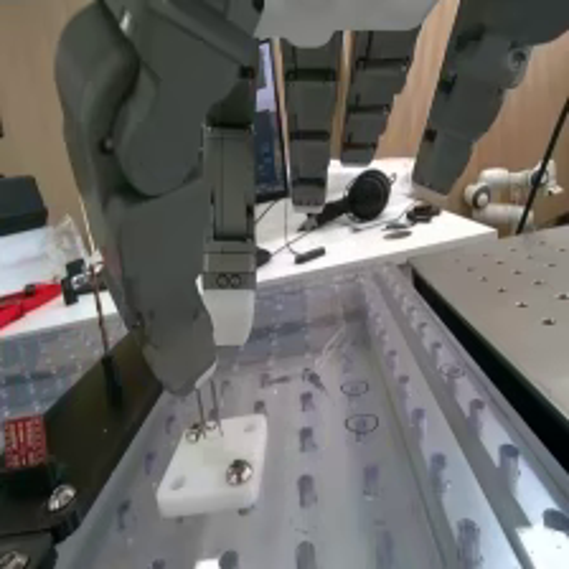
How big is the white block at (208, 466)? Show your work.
Real span ≈ 3.9 cm
Edges: (166, 472), (262, 459)
Apparent span = √((262 - 166)² + (472 - 459)²) = 97 px
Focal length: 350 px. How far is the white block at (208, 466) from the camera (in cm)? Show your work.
Depth = focal length × real span / apparent span = 350 × 3.9 / 97 = 14.1 cm
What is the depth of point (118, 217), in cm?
6.5
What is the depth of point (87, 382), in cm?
23.0
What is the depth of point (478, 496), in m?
0.113
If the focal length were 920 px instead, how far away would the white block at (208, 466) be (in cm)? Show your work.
Depth = focal length × real span / apparent span = 920 × 3.9 / 97 = 37.0 cm
